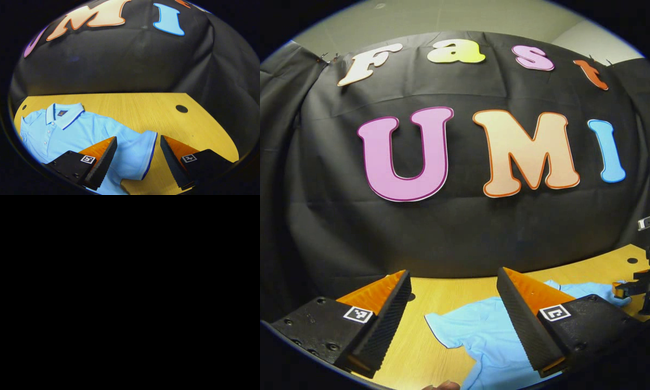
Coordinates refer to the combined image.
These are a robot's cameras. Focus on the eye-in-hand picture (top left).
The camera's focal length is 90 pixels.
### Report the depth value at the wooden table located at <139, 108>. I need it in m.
0.286 metres.

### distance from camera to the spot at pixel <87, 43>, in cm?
Looks like 23.0 centimetres.

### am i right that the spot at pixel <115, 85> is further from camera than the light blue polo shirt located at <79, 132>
Yes

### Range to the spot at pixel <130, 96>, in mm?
348 millimetres.

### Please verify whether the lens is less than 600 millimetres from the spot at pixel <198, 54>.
Yes

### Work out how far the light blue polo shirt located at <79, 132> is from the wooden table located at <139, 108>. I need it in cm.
Around 20.3 centimetres.

